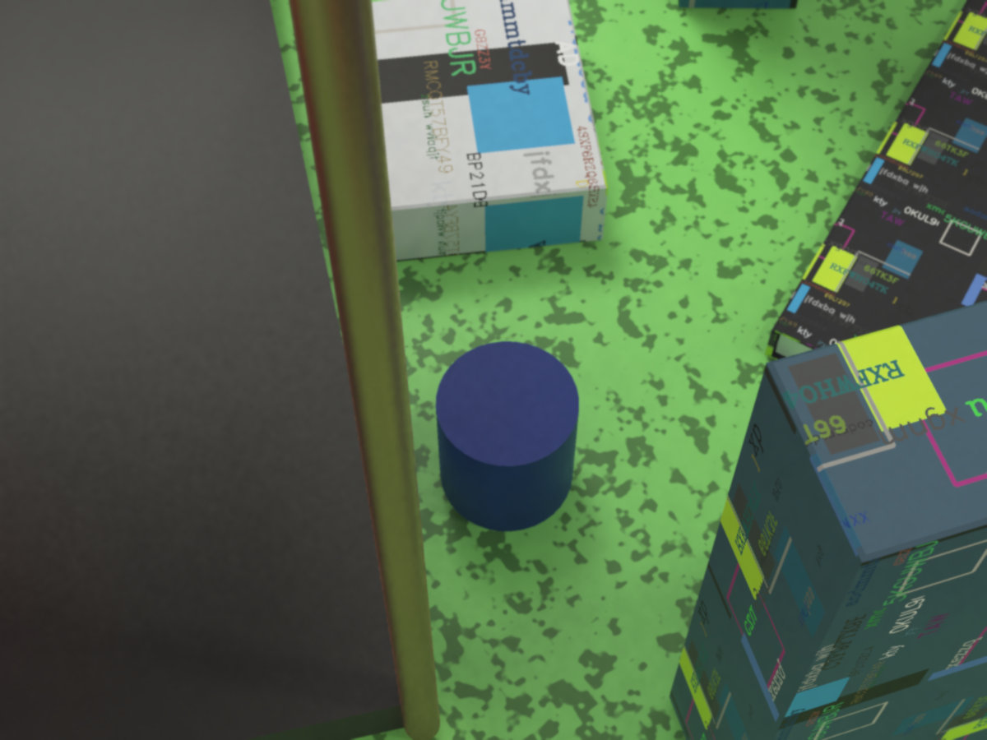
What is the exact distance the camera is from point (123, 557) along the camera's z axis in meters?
0.411

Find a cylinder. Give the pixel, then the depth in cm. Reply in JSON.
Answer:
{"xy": [507, 435], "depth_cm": 40.4}

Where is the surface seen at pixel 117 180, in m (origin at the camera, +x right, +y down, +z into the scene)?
(-0.115, -0.058, 0.475)

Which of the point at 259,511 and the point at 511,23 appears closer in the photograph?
the point at 259,511

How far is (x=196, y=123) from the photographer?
1.595 feet

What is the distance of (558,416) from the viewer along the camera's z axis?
1.336 feet

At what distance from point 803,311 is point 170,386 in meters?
0.184

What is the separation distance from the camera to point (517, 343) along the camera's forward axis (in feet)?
1.374

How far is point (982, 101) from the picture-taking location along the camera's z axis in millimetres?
495

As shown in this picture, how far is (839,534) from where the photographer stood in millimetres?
250

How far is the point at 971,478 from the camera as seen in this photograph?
0.822 ft

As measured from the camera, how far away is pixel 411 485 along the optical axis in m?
0.281

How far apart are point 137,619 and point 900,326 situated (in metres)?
0.223

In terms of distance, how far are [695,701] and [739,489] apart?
102mm

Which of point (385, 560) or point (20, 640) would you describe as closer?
point (385, 560)

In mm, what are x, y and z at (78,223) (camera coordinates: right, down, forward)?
(-125, -44, 466)

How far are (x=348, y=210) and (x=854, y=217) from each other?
11.65 inches

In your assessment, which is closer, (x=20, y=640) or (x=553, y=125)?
(x=20, y=640)
